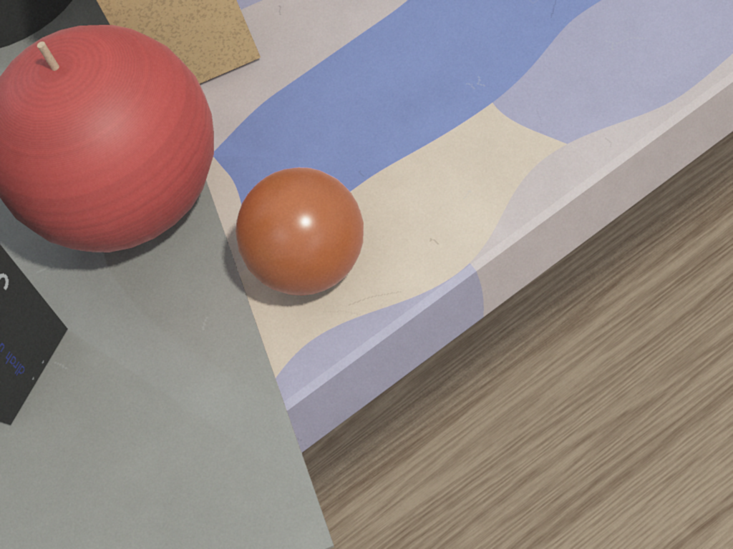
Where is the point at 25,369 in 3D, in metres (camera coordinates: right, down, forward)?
(-0.108, 0.030, 0.417)

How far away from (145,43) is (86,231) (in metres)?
0.06

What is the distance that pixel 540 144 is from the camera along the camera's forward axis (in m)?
0.43

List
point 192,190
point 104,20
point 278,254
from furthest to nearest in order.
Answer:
point 104,20
point 192,190
point 278,254

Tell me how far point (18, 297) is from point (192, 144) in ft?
0.23

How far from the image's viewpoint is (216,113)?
47.5 centimetres

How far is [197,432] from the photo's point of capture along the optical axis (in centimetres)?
39.8

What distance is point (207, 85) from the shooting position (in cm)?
48.4

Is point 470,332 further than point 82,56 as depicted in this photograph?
Yes

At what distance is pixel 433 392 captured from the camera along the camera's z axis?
1.15 m

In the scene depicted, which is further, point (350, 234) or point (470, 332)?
point (470, 332)

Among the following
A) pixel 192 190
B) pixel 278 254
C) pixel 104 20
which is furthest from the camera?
pixel 104 20

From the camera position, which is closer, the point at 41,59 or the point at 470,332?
the point at 41,59

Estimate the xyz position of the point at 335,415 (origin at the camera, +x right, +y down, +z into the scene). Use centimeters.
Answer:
(-1.0, 4.5, 41.6)

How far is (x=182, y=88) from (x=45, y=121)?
4.5cm

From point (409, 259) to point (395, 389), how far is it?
748mm

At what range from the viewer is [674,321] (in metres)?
1.13

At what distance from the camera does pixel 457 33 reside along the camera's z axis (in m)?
0.47

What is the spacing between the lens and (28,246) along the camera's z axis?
45.8 centimetres

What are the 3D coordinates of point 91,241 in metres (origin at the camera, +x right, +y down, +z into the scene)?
(-0.087, -0.011, 0.415)

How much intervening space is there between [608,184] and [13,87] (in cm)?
19.1

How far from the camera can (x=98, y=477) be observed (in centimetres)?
39.8

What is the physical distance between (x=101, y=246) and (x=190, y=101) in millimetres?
55
